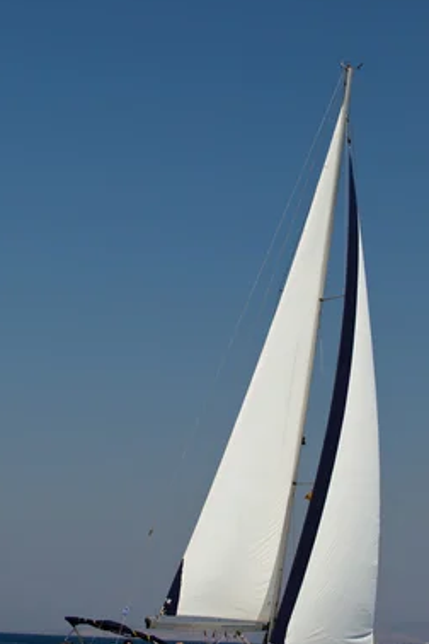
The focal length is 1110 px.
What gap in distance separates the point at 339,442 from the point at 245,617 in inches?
210

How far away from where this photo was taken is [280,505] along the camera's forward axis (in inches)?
1181

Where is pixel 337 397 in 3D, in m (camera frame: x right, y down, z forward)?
(3.41, 2.10, 30.70)

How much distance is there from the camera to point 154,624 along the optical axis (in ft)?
96.8

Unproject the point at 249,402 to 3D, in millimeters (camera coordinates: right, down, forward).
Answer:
(971, 2253, 30890)

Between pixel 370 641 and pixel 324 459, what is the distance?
5.19m

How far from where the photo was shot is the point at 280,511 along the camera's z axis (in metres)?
30.0

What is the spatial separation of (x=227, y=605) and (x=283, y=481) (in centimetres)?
365

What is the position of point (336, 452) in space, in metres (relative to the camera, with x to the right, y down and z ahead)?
(3.30, 3.53, 30.11)

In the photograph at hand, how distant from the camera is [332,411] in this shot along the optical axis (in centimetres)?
3058

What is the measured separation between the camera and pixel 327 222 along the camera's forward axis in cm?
3113

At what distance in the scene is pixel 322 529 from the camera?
96.8 ft

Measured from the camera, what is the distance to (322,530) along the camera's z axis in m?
29.5

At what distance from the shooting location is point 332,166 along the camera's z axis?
3158 cm

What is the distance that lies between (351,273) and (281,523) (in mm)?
7316

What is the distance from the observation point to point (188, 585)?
29.7 m

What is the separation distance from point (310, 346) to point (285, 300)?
61.4 inches

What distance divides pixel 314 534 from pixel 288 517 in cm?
90
